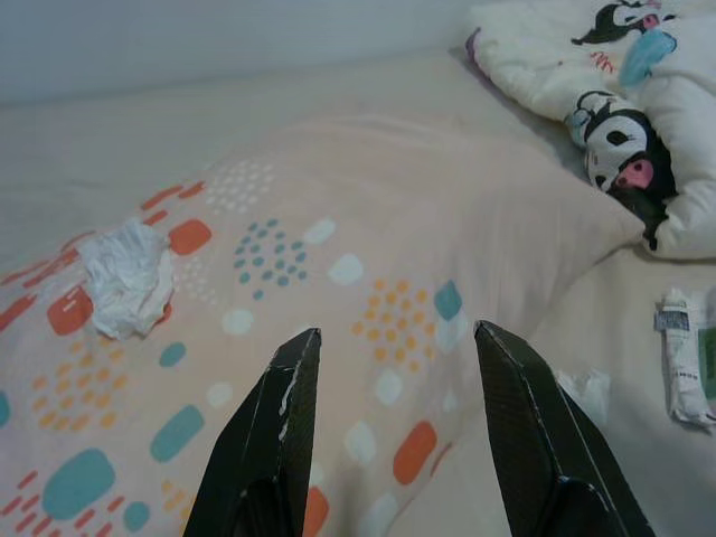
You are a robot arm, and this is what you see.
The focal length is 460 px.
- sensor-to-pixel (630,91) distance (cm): 55.8
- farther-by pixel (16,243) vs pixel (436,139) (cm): 15.8
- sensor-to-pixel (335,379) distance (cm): 25.8
